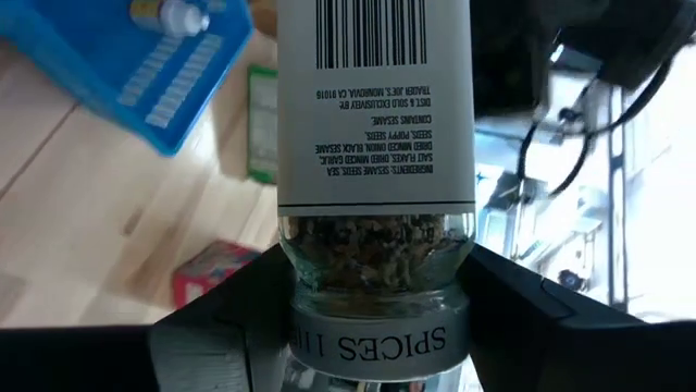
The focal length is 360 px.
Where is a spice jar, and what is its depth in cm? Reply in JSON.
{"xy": [377, 173], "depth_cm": 6.9}
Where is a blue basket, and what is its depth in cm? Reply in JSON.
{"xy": [141, 75], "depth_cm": 22.0}
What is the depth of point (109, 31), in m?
0.205
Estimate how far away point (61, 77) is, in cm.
17.1
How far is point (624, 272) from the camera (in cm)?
261.5
